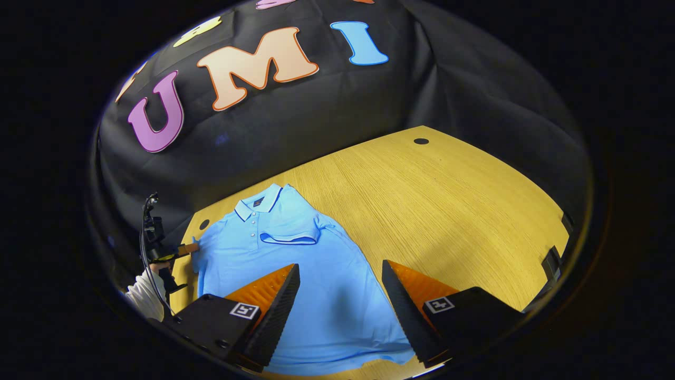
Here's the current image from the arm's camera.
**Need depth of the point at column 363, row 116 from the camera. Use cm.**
55.1 centimeters

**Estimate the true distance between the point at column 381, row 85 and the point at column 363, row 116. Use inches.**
6.5 inches

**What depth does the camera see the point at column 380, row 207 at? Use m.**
0.325 meters

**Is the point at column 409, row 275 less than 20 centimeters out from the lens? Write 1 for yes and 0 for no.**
1

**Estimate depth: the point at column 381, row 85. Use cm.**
49.1 centimeters

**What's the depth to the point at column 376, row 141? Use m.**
0.587 meters

